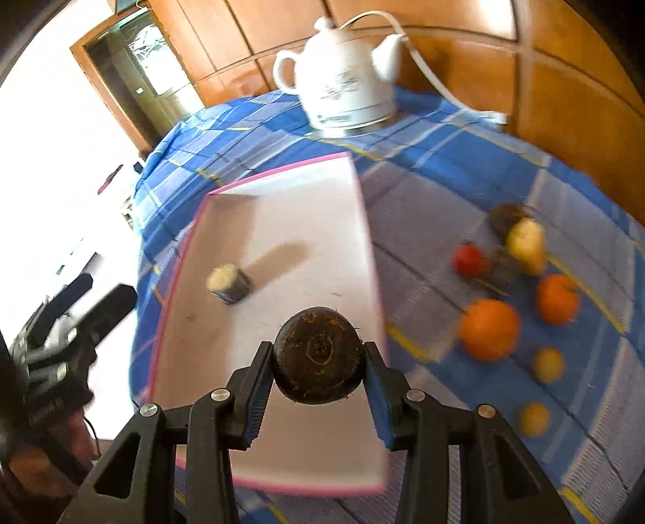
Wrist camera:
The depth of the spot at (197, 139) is 60.0 cm.
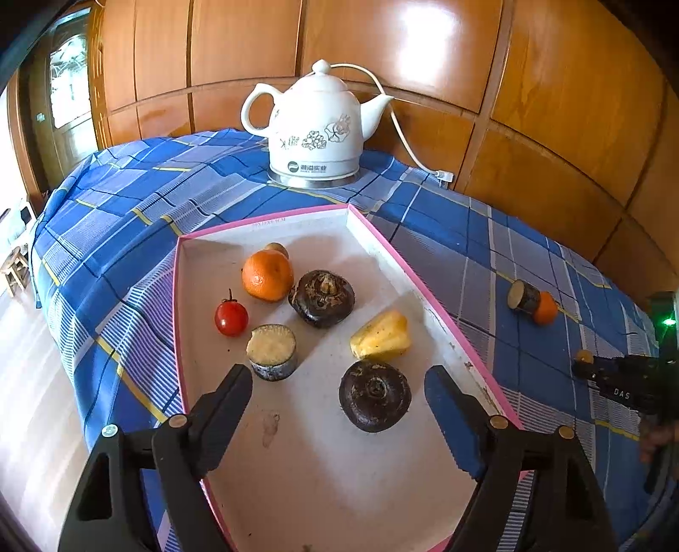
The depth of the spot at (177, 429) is 6.3 cm.
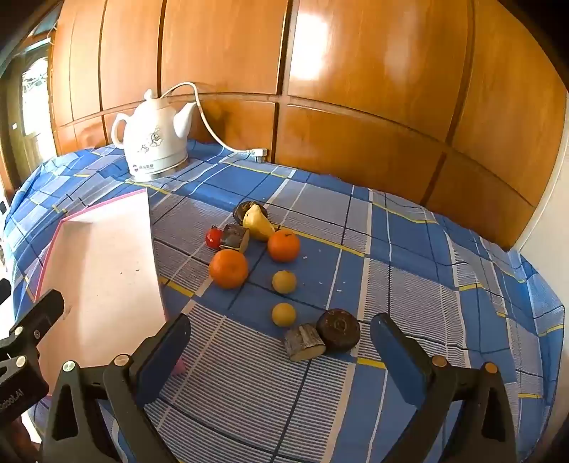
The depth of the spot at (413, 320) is 22.0 cm.
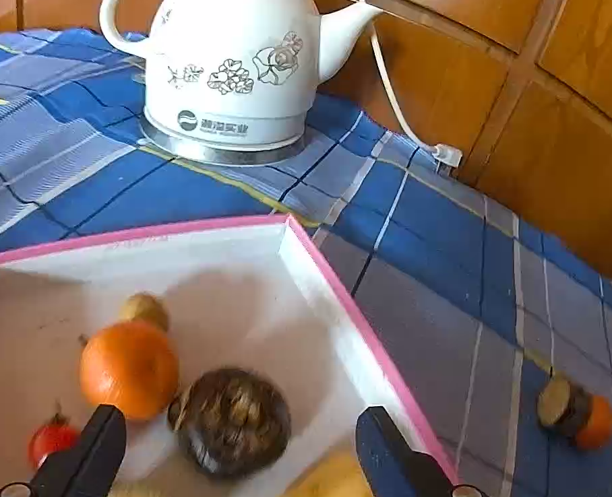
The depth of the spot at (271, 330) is 21.3 cm.
